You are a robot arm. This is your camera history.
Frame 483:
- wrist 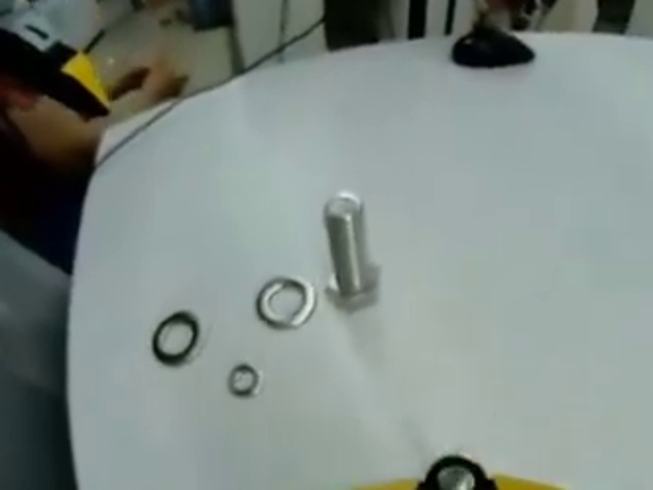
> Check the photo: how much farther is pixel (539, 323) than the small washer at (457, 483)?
About 10 cm
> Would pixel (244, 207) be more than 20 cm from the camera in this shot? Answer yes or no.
Yes
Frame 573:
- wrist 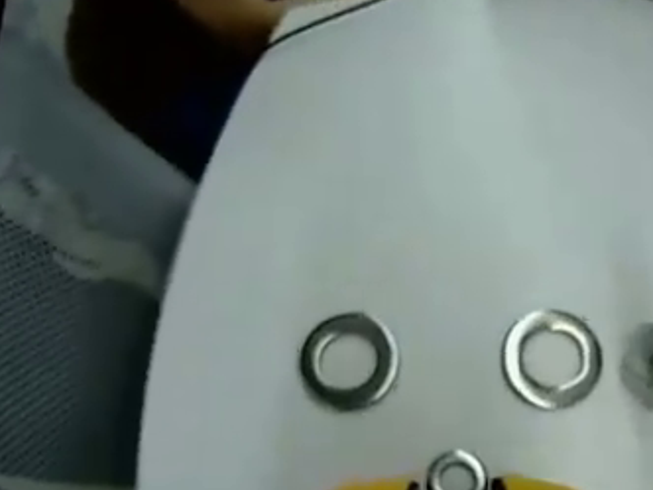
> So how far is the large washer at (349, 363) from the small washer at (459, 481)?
About 6 cm
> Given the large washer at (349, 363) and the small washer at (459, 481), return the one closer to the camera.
The small washer
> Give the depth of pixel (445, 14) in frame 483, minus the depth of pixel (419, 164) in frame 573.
170 cm
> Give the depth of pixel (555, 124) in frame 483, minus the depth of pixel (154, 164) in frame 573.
13 cm
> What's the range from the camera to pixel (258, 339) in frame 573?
About 16 cm
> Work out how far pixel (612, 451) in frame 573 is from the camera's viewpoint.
About 10 cm
